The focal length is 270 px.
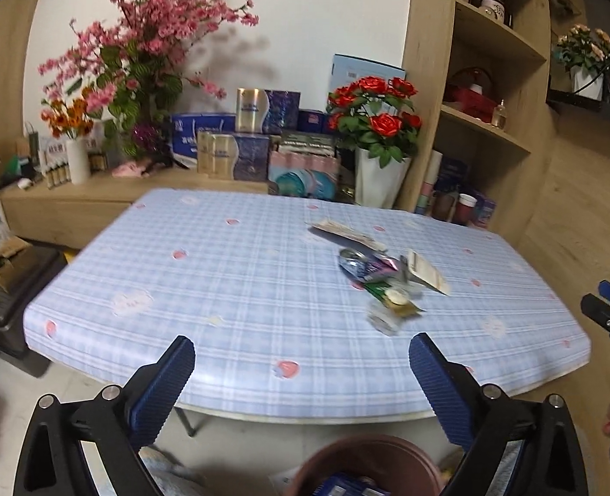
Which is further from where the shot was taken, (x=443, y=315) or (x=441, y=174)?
(x=441, y=174)

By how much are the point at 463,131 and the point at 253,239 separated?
1007mm

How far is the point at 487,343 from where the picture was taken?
35.4 cm

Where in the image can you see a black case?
(1,301)

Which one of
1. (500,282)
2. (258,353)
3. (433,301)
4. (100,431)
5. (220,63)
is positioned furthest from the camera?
(220,63)

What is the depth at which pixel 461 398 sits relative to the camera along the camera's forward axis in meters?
0.06

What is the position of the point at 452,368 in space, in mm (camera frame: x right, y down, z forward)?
(52, 42, 77)

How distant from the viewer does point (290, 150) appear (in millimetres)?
821

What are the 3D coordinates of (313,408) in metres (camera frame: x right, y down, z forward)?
(0.011, 0.179, 0.262)

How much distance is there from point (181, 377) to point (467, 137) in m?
1.26

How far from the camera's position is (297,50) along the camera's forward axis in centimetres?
83.2

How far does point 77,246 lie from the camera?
824mm

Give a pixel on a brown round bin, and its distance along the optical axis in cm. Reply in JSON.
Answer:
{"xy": [302, 484], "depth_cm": 28.0}

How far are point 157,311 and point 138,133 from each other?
86.8cm

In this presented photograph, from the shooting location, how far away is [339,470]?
0.41 metres

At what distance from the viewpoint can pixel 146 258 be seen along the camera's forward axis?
423 mm

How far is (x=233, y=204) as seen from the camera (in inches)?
25.88

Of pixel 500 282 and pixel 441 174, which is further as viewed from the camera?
pixel 441 174

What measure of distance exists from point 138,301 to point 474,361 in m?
0.51
